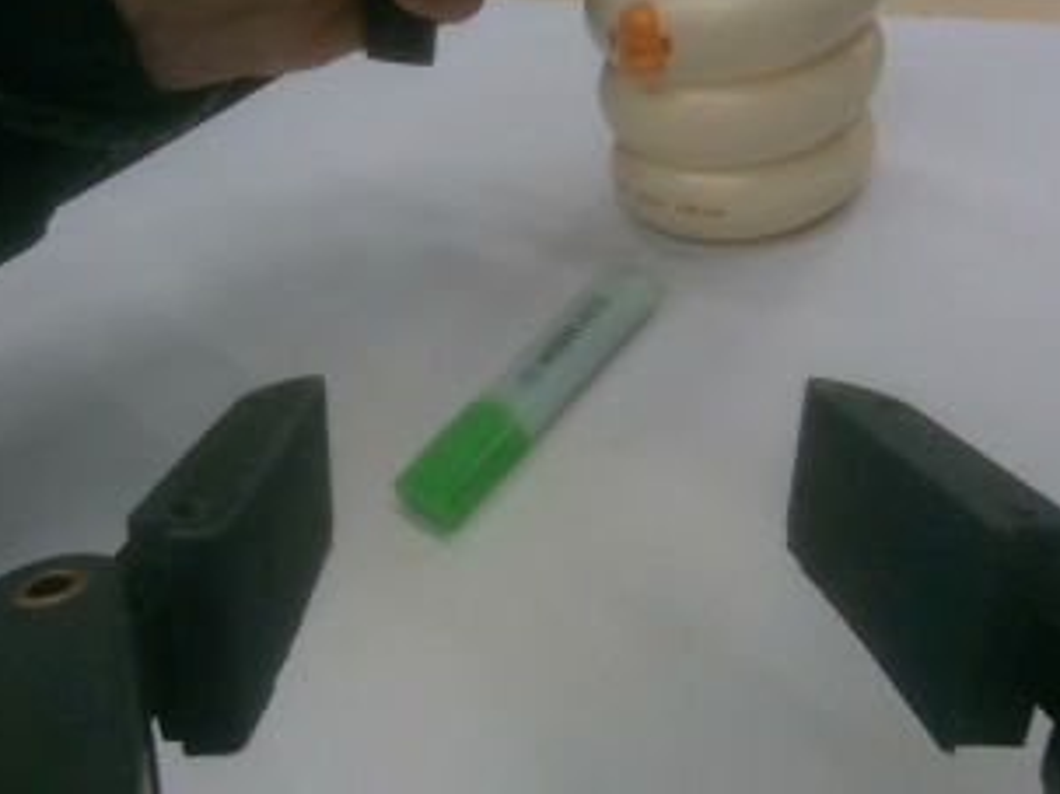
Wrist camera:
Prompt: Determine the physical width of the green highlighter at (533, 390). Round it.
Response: 2 cm

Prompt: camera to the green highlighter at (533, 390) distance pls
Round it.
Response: 24 cm

